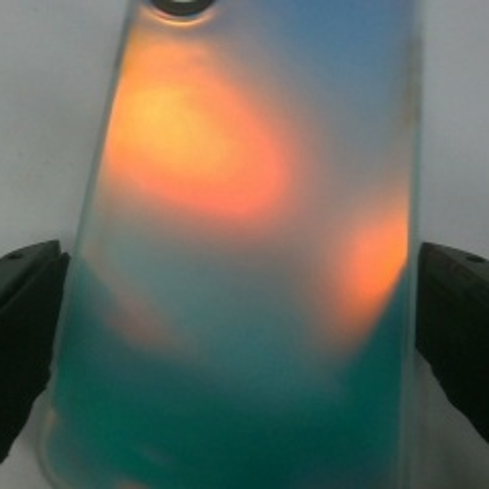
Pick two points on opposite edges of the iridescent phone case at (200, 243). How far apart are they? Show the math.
True size ≈ 7.0 cm
Edge pixels: (78, 239), (410, 250)
Size in the image = √((410 - 78)² + (250 - 239)²) = 332 px
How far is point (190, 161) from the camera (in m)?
0.102
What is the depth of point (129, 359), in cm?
8.7
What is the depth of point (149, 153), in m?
0.110
